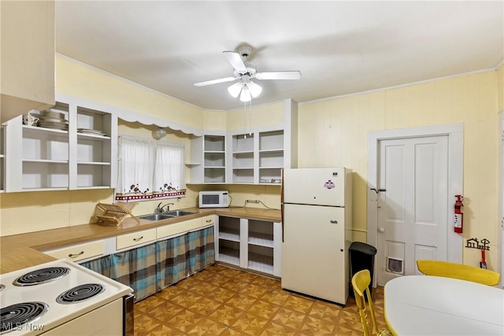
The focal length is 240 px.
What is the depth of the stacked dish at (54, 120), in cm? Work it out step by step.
Opposite edges: (38, 118), (68, 123)
Real size: about 28.0 cm
Size in the image = sqrt((68 - 38)^2 + (123 - 118)^2) = 30 px
Depth = focal length * real size / size in the image = 240 * 28.0 / 30 = 224.0 cm
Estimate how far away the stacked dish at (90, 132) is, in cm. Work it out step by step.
Opposite edges: (77, 130), (106, 134)
Real size: about 31.2 cm
Size in the image = sqrt((106 - 77)^2 + (134 - 130)^2) = 29 px
Depth = focal length * real size / size in the image = 240 * 31.2 / 29 = 258.2 cm
